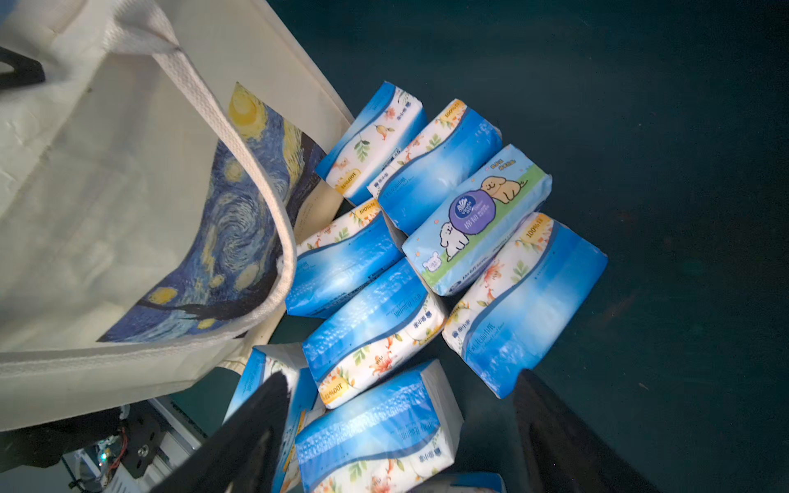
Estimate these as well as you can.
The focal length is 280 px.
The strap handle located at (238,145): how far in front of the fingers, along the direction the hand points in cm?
Approximately 13.2 centimetres
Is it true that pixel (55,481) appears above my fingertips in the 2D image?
No
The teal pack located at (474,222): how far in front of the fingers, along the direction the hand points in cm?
Approximately 16.4 centimetres
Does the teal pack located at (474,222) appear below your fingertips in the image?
No
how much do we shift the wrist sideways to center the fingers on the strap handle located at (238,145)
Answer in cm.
Left: 10.8 centimetres
